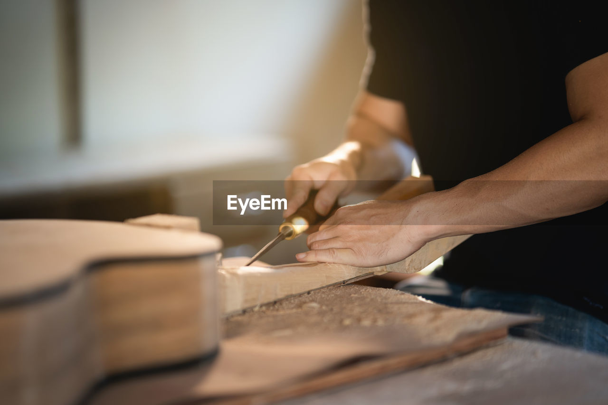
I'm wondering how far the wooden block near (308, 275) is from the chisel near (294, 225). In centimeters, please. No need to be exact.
approximately 19 cm
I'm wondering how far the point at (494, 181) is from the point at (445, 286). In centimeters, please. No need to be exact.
approximately 33 cm
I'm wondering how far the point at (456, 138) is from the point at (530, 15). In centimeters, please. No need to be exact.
approximately 26 cm
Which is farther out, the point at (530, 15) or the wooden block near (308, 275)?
the point at (530, 15)
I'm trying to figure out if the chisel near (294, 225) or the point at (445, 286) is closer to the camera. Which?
the chisel near (294, 225)
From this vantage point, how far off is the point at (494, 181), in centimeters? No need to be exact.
approximately 106 cm
